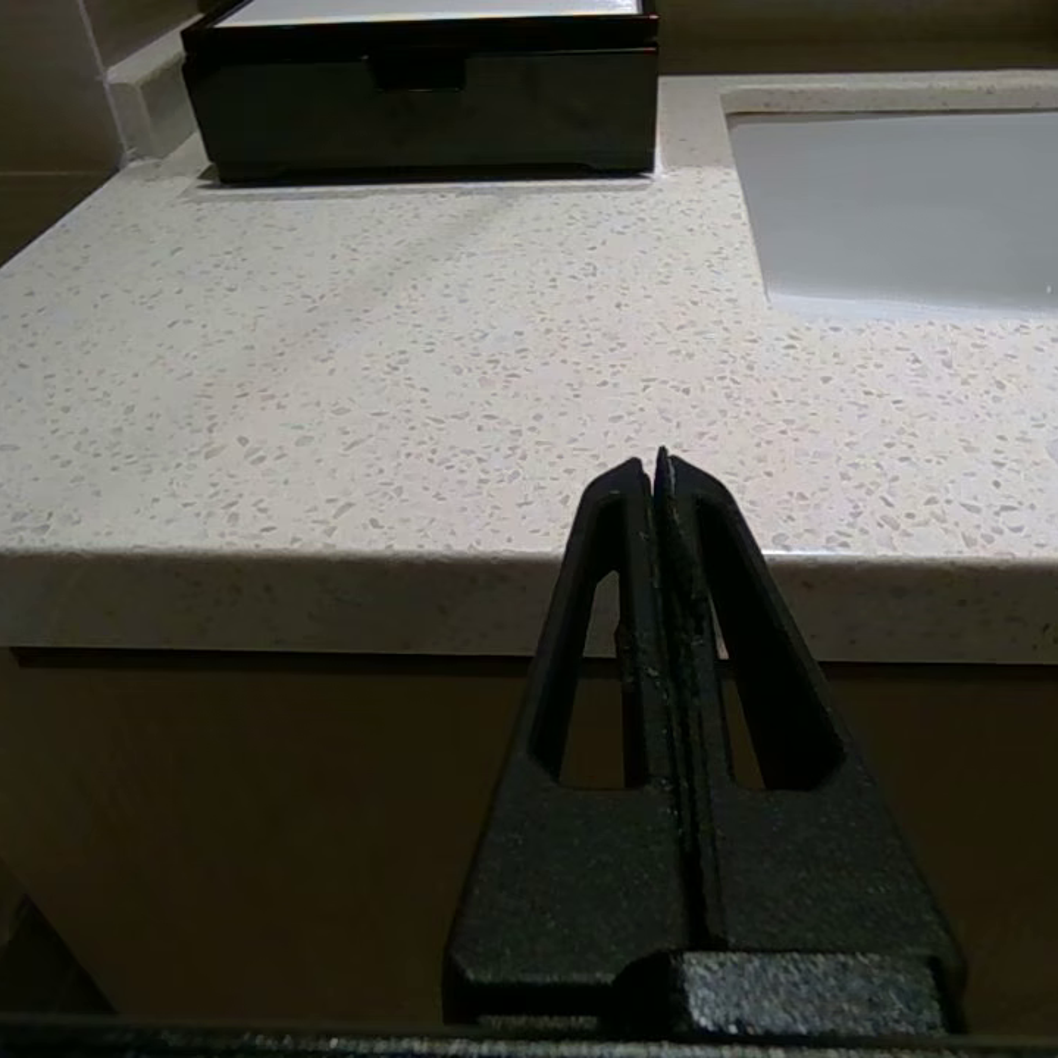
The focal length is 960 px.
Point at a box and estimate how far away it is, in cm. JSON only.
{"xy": [420, 105], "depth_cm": 43.5}
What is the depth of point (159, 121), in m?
0.491
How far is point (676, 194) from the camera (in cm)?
43.7
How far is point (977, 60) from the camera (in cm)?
60.5
